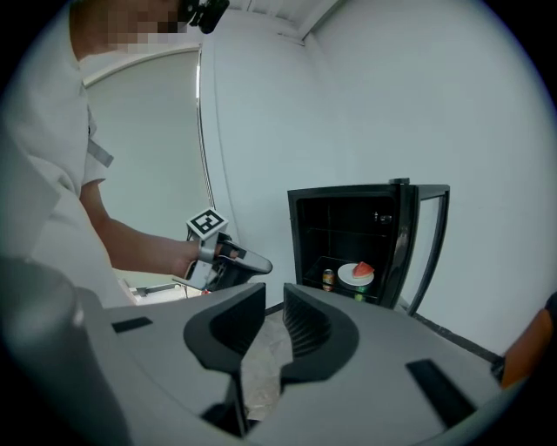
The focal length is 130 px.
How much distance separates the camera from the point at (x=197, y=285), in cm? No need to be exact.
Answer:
19 cm
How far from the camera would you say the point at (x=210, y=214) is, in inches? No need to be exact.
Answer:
10 in
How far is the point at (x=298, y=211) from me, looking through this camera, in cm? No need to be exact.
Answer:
48 cm
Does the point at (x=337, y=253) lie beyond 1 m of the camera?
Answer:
no
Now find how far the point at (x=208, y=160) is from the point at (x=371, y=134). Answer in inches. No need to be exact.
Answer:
42 in
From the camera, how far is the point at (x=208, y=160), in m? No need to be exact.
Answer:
0.66 m
